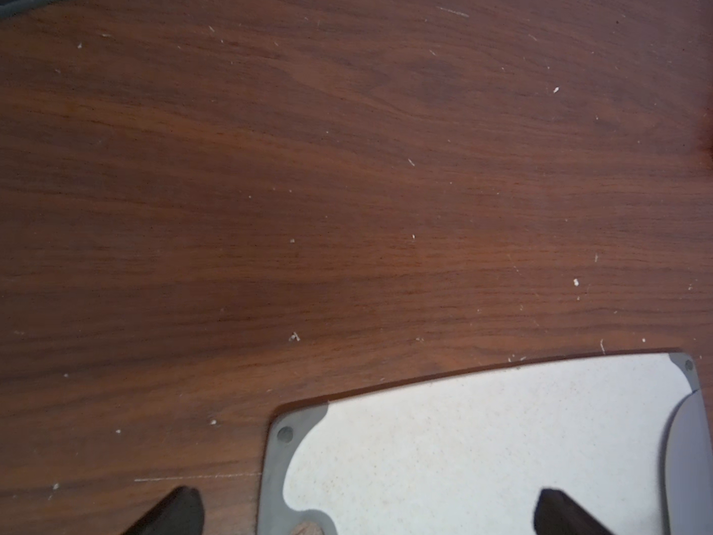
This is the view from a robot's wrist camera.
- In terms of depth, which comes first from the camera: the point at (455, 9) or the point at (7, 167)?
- the point at (7, 167)
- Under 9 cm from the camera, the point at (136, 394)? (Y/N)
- N
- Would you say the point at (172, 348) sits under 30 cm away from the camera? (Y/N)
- Y
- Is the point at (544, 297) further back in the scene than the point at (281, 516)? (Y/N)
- Y
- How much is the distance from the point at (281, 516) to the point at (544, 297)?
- 20.2 cm
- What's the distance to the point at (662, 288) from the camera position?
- 26.0 cm
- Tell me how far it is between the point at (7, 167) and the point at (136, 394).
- 10.6 cm
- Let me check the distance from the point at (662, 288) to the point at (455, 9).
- 24.9 cm
